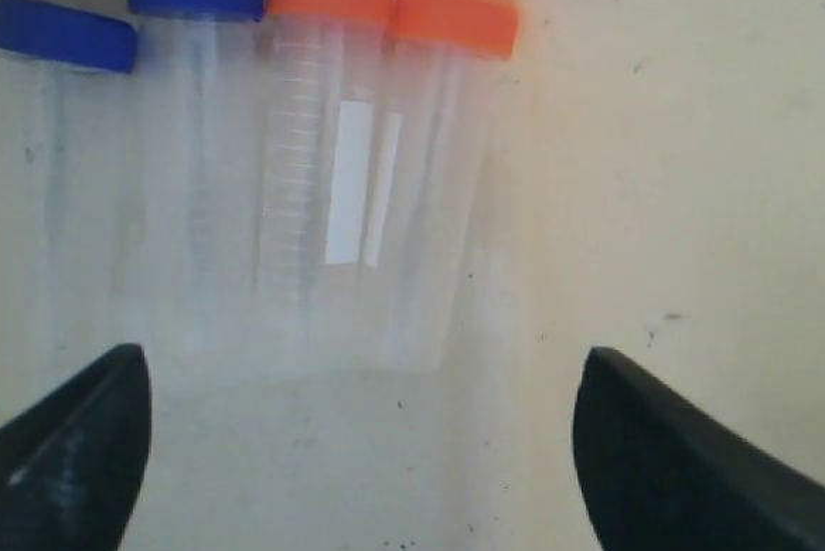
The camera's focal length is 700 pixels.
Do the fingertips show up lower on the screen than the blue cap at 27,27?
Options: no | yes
yes
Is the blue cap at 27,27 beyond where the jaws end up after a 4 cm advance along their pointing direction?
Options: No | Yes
Yes
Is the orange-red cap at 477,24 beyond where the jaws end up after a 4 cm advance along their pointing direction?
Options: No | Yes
Yes
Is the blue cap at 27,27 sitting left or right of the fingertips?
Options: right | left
left
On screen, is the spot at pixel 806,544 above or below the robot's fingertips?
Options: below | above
below
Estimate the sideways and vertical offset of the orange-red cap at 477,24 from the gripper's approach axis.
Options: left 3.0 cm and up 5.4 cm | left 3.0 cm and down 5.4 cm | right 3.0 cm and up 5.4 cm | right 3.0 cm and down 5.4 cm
right 3.0 cm and up 5.4 cm
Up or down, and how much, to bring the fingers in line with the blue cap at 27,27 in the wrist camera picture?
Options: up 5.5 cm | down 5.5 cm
up 5.5 cm
